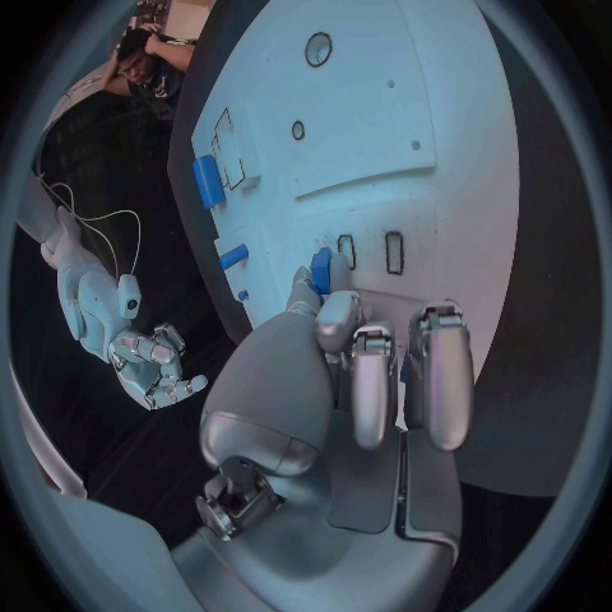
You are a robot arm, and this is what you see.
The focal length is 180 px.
1. Distance from camera to pixel (399, 274): does it exceed 30cm? (yes/no)
No.
2. Is pixel (304, 212) in excess of 40cm from the lens? (yes/no)
No.
3. What distance separates pixel (153, 287) from pixel (254, 282)? Round it.
67cm.
4. Roughly how much farther back than pixel (254, 282) is pixel (153, 287)? Round it.
33cm.
5. Compare the depth of pixel (439, 208) and pixel (188, 185); which is closer to the camera?
Pixel (439, 208).
